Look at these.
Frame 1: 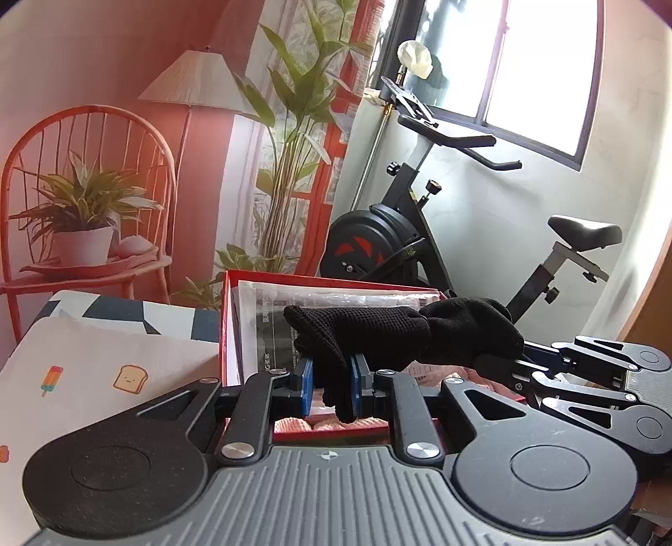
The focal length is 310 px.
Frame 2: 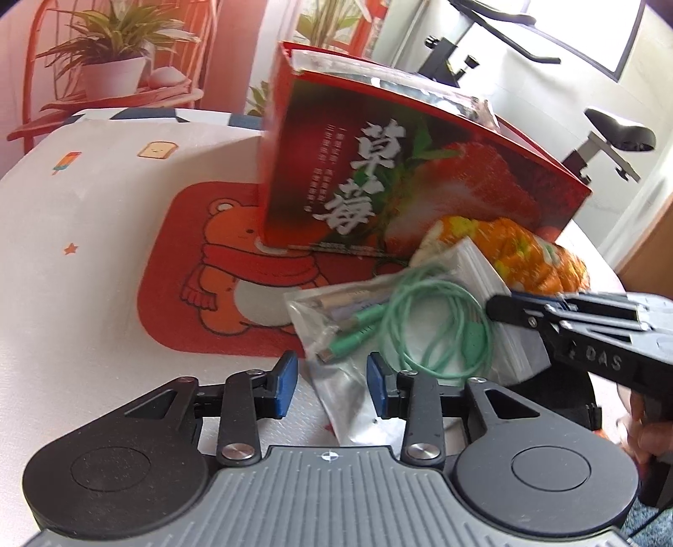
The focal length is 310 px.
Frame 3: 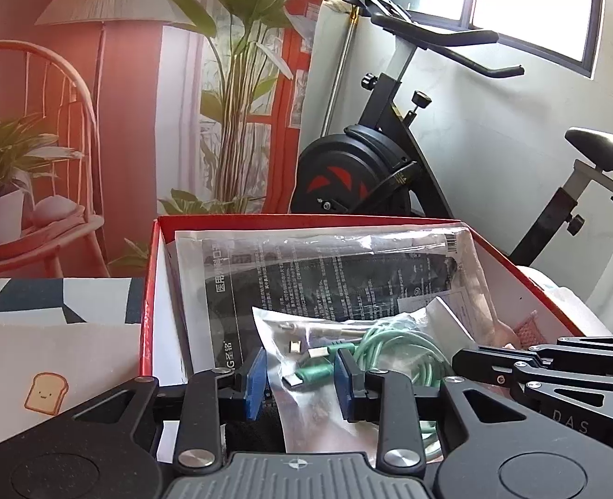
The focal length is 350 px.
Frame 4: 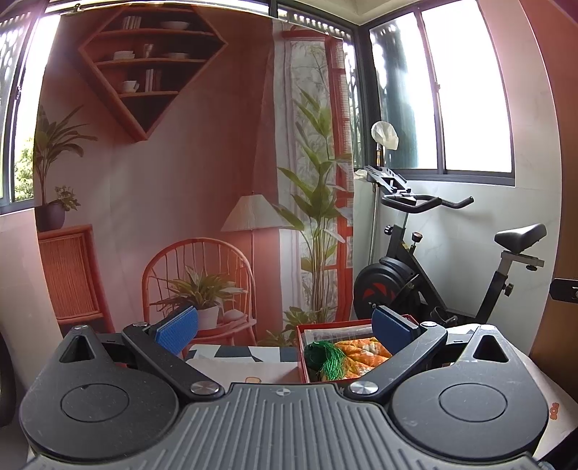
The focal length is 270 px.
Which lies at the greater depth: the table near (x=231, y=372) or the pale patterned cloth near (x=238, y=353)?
The pale patterned cloth.
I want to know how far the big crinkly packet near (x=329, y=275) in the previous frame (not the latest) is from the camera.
259 mm.
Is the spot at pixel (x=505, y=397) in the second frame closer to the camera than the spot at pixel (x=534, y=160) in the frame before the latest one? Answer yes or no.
Yes.
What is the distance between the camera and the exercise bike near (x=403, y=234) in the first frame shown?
1103 mm.
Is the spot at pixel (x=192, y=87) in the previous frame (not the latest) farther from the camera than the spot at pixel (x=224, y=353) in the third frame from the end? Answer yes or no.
Yes.
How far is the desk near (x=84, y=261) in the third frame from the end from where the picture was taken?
176 mm.
